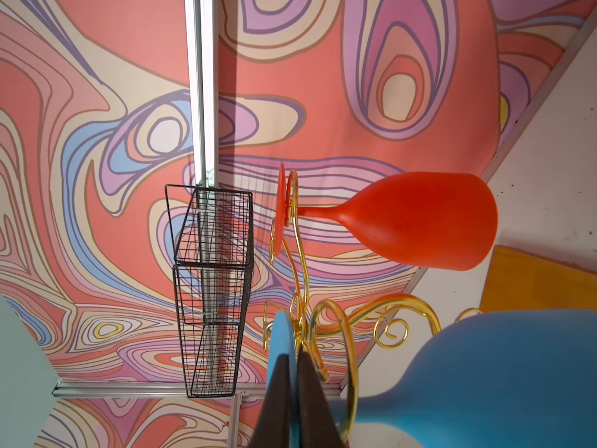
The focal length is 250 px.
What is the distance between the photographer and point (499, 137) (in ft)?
1.35

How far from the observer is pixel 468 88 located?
36.6 centimetres

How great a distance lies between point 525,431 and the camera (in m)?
0.09

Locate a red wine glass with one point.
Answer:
(419, 221)

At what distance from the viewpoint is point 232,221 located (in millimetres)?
484

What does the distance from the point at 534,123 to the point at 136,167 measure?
595mm

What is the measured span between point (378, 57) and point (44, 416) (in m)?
1.24

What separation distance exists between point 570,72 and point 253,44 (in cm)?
39.2

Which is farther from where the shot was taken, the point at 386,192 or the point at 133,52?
the point at 133,52

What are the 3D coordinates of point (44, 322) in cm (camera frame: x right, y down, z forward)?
(-67.2, 24.5, 63.8)

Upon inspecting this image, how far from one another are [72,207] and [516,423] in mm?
617

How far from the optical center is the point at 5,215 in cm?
44.8

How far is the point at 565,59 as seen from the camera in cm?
33.3

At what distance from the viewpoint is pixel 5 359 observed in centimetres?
60.3

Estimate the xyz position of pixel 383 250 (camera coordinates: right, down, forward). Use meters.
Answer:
(0.070, 0.021, 0.212)

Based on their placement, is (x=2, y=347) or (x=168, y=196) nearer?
(x=168, y=196)

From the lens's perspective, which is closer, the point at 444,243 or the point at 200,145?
the point at 444,243

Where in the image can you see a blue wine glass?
(527, 380)

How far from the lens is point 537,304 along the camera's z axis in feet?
1.02
